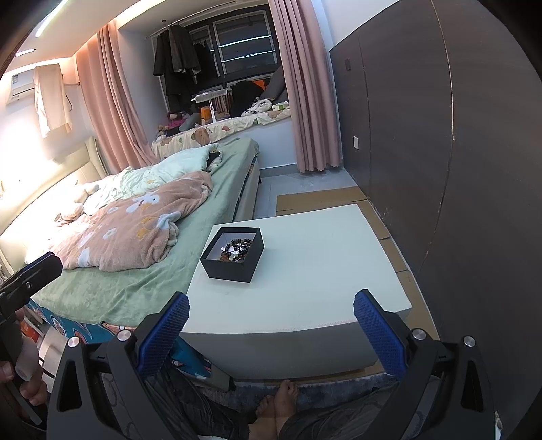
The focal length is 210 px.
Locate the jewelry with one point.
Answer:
(237,251)

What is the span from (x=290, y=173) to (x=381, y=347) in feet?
6.909

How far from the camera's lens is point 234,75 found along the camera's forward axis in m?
2.218

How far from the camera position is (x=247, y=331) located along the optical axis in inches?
13.13

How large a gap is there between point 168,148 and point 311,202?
1.609 m

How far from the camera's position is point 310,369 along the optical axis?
1.518ft

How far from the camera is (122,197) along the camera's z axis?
1075mm

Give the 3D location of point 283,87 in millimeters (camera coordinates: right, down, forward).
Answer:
(122, -1472, 1751)

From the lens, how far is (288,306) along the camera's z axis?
0.364 meters

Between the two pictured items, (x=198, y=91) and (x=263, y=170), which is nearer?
(x=263, y=170)

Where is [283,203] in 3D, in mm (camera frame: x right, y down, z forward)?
(98, -220, 1607)

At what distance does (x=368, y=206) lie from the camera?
1.348m

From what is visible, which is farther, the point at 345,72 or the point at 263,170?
the point at 263,170

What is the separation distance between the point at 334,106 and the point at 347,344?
1.827 meters

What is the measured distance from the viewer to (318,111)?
5.135 ft

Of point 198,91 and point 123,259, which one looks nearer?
point 123,259

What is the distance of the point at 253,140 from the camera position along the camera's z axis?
5.858ft

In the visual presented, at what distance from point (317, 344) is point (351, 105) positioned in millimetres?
1597
